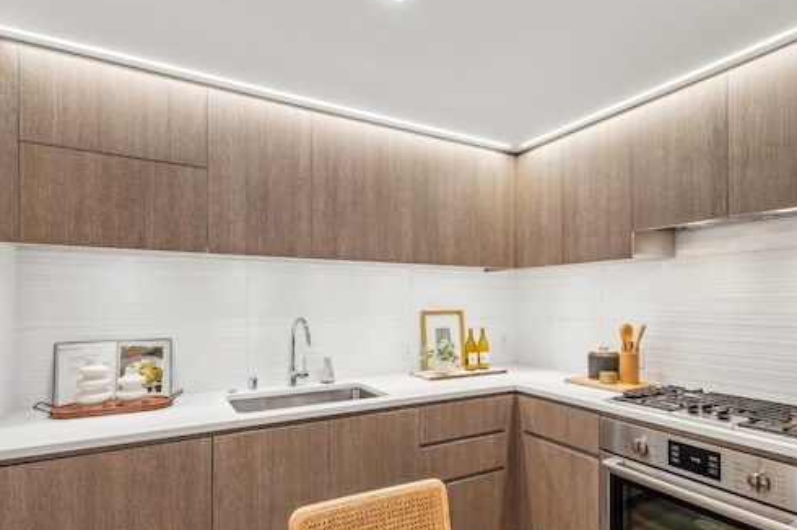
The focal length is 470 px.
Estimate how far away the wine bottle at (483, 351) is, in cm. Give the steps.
Endpoints: (483, 327), (483, 370)
True span ~ 28.2 cm
Span in pixels = 370 - 327 = 43 px
Distance from the camera = focal length * true span / span in pixels = 470 * 28.2 / 43 = 308.2 cm
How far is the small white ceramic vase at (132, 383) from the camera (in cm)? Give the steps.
Endpoints: (132, 366), (132, 400)
True span ~ 15.3 cm
Span in pixels = 400 - 366 = 34 px
Distance from the camera = focal length * true span / span in pixels = 470 * 15.3 / 34 = 211.5 cm
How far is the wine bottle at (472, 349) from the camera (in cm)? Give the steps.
Endpoints: (471, 327), (471, 370)
True span ~ 28.7 cm
Span in pixels = 370 - 327 = 43 px
Distance from the camera = focal length * true span / span in pixels = 470 * 28.7 / 43 = 313.7 cm
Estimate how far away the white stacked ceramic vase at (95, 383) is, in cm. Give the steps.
Endpoints: (94, 356), (94, 404)
True span ~ 20.9 cm
Span in pixels = 404 - 356 = 48 px
Distance from the camera = focal length * true span / span in pixels = 470 * 20.9 / 48 = 204.6 cm
